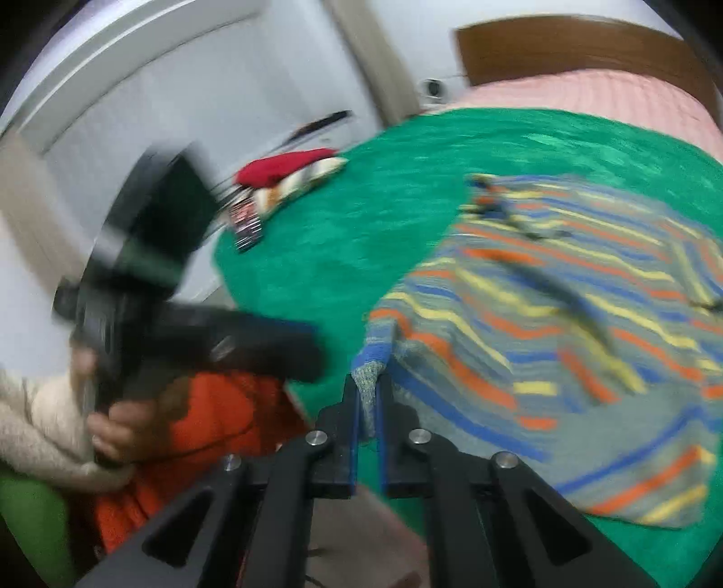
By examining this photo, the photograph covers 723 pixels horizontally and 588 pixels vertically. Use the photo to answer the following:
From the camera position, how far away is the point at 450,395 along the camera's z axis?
142mm

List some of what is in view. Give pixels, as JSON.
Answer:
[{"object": "striped garment", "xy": [564, 326]}, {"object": "dark packet", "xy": [247, 223]}, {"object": "red cloth", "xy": [284, 167]}]
